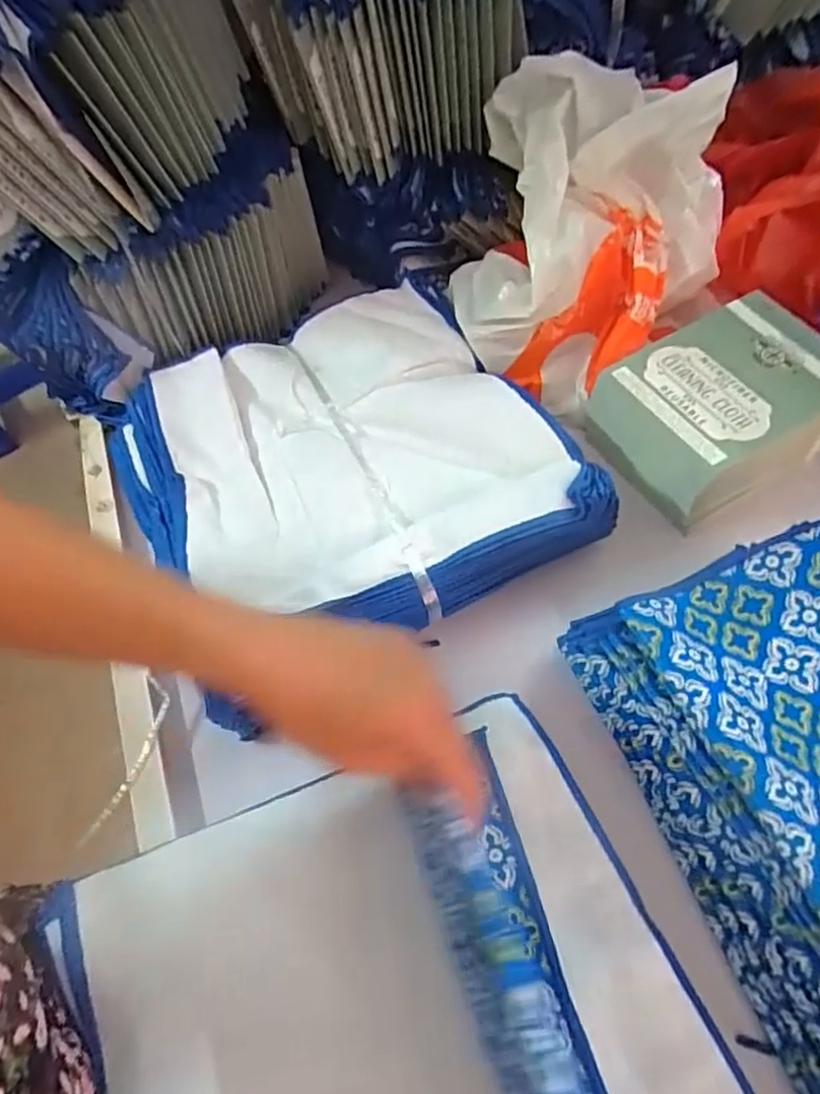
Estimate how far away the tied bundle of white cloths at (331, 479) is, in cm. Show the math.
Endpoints: (151, 556), (543, 409)
Real size ~ 32.5 cm
Size in pixels = sqrt((543 - 151)**2 + (556 - 409)**2) = 419 px
Focal length ~ 630 px
Distance = focal length * real size / size in pixels = 630 * 32.5 / 419 = 48.9 cm
